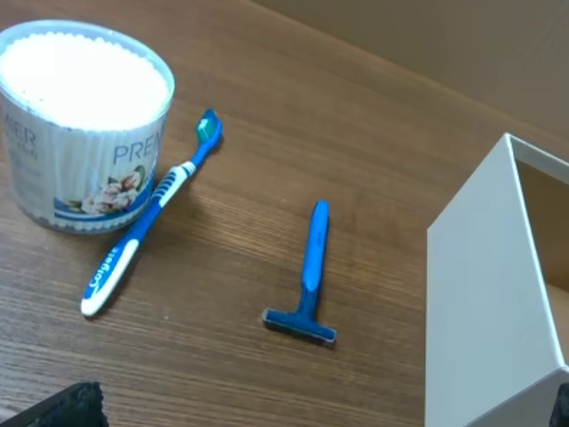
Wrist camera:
Prompt: Whats the length of the container at (82, 169)
No need to be exact. Spell it out.
Response: Eleven centimetres

Prompt: What would you say the width of the container at (82, 169) is? No need to be exact. Spell it out.
Response: Seven centimetres

Prompt: How far is it from the container at (82, 169) over to the blue toothbrush at (118, 260)? No need to be exact. Spell it out.
Response: Five centimetres

